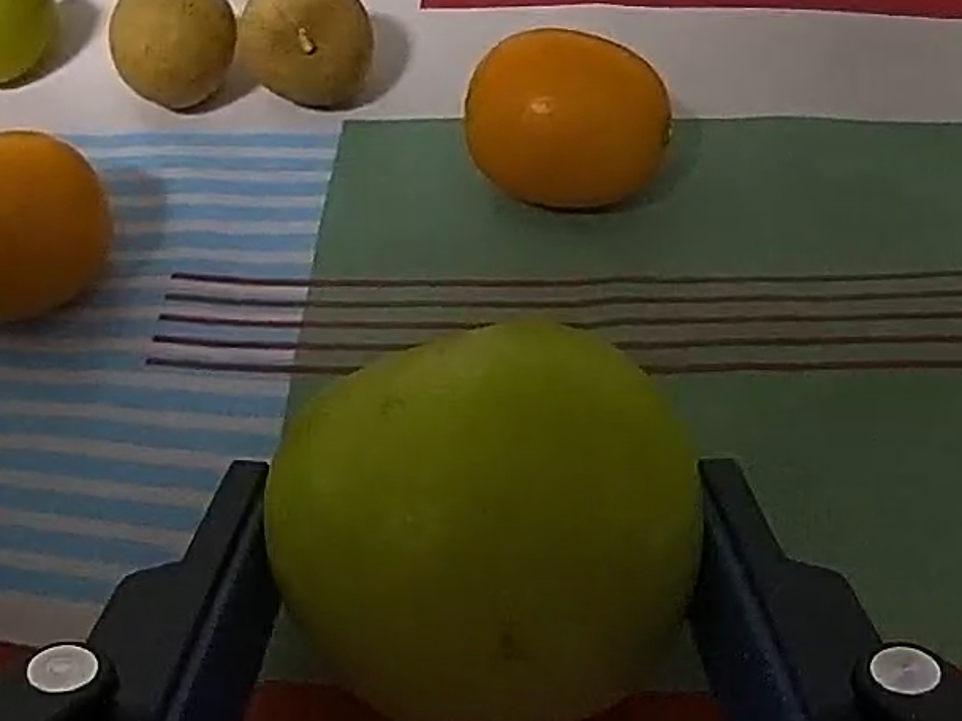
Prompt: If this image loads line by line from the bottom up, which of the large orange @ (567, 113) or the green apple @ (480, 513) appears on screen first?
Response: the green apple

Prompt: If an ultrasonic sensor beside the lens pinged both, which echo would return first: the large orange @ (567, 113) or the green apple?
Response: the green apple

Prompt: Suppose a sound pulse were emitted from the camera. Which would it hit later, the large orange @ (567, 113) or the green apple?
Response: the large orange

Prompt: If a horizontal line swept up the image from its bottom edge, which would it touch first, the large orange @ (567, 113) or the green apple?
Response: the green apple

